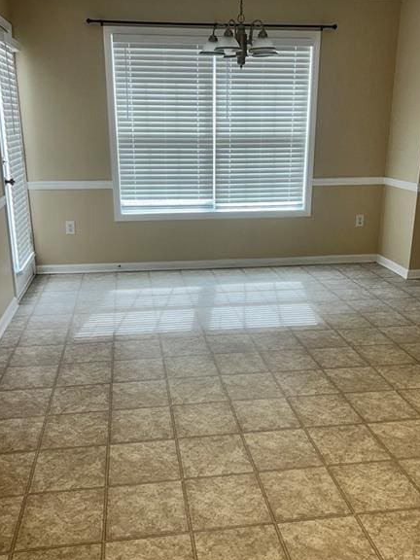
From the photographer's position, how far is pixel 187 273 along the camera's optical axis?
5.06 meters

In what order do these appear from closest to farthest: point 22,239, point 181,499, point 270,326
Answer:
point 181,499 → point 270,326 → point 22,239

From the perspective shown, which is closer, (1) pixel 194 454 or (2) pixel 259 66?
(1) pixel 194 454

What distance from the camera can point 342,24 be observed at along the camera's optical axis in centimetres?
478

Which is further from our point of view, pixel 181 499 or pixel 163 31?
pixel 163 31

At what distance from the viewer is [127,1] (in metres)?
4.48

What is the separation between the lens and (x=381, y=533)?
6.03 feet

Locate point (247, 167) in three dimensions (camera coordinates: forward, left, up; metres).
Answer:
(5.06, -0.36, 1.07)

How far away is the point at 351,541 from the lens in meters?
1.81

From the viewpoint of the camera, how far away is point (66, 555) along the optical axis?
1.75 m

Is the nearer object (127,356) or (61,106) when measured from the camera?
(127,356)

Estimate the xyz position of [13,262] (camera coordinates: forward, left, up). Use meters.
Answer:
(4.07, 1.52, 0.13)

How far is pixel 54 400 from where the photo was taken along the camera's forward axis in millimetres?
2763

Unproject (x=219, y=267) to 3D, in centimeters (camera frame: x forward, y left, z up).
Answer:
(521, -9, 12)

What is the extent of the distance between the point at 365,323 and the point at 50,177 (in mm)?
3021

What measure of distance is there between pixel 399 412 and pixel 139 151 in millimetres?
3316

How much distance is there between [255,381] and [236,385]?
0.37 ft

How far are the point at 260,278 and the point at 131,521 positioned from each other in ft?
10.5

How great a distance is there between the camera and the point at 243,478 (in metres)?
2.13

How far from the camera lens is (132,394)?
2.82 meters

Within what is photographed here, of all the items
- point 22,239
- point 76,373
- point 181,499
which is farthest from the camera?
point 22,239

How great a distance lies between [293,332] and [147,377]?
1137 mm

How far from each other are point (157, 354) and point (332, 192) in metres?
2.78
